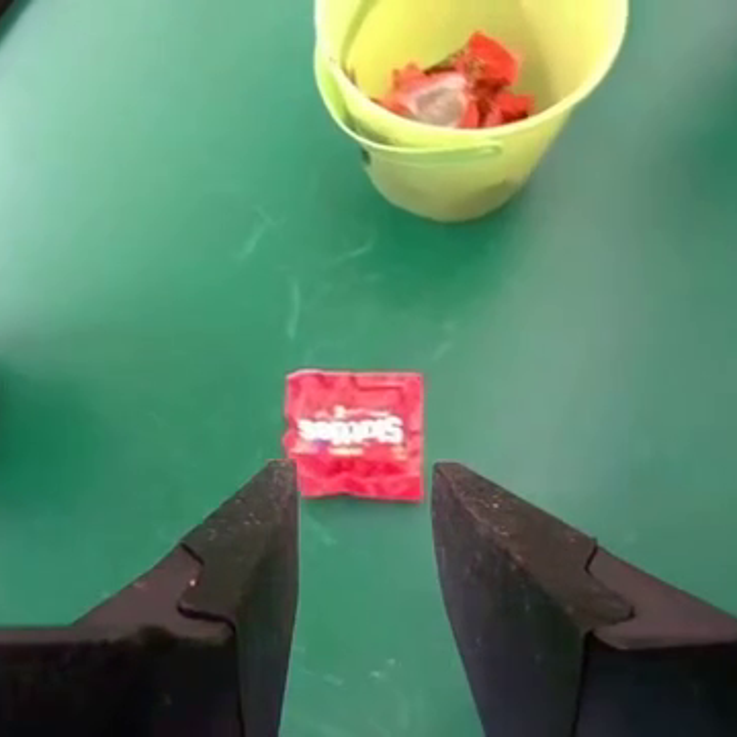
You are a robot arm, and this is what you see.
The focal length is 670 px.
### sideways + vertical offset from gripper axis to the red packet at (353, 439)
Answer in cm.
right: 1.5, down: 10.7

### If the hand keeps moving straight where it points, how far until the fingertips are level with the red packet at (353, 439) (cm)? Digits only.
24.4

